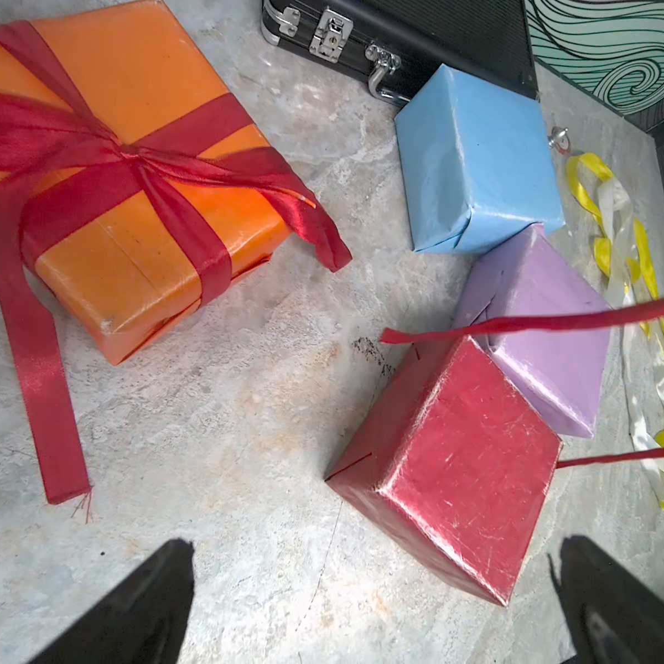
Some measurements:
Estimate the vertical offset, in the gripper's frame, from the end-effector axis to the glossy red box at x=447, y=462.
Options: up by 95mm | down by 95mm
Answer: down by 95mm
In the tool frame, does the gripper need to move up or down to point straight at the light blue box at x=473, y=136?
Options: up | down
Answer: up
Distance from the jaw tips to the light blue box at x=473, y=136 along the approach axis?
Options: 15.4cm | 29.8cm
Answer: 29.8cm
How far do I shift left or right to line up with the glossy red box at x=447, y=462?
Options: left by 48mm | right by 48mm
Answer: right by 48mm
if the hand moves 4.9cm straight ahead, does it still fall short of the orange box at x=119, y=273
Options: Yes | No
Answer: Yes
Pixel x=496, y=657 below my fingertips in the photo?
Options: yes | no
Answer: yes
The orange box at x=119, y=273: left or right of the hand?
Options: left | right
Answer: left
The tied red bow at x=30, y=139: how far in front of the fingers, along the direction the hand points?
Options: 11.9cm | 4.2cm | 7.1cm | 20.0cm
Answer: 11.9cm
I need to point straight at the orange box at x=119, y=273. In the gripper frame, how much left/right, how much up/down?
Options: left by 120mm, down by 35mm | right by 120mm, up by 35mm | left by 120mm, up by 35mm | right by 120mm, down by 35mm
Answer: left by 120mm, up by 35mm
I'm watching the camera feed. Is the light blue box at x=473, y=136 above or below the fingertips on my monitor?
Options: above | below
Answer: above
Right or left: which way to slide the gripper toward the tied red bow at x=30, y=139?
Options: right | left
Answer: left
